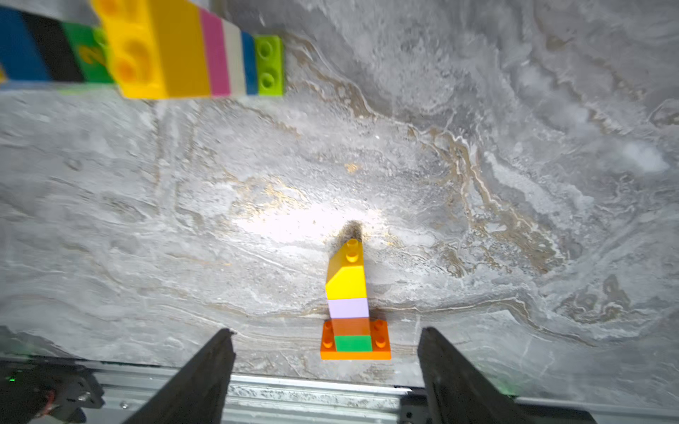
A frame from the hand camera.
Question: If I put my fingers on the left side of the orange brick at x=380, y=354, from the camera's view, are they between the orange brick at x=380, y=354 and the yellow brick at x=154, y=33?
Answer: yes

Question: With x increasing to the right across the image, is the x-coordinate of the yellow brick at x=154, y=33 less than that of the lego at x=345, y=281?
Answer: yes

